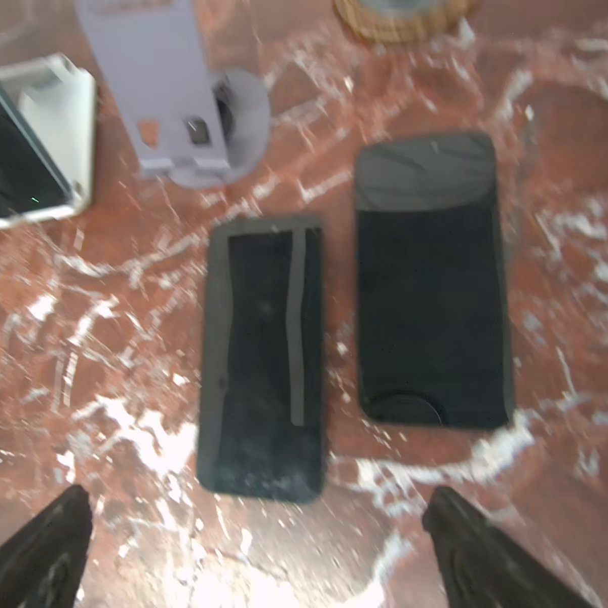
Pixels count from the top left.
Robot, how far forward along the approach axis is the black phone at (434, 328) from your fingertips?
8.9 centimeters
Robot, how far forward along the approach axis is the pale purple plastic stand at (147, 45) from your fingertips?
13.6 centimeters
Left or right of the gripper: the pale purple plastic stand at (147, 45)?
left
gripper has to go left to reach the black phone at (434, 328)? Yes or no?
no
